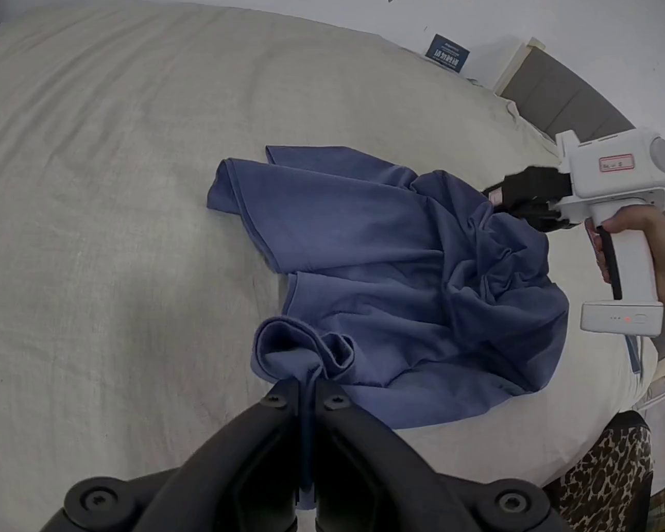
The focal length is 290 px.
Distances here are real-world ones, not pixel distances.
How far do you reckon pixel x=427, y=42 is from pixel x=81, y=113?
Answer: About 114.5 centimetres.
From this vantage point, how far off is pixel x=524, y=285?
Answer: About 22.1 centimetres.
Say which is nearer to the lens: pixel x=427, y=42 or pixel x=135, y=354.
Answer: Pixel x=135, y=354.
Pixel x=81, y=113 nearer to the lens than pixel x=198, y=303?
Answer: No.
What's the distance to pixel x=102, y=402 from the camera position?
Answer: About 12.5 centimetres.
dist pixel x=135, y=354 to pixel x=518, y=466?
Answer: About 33.0 centimetres.
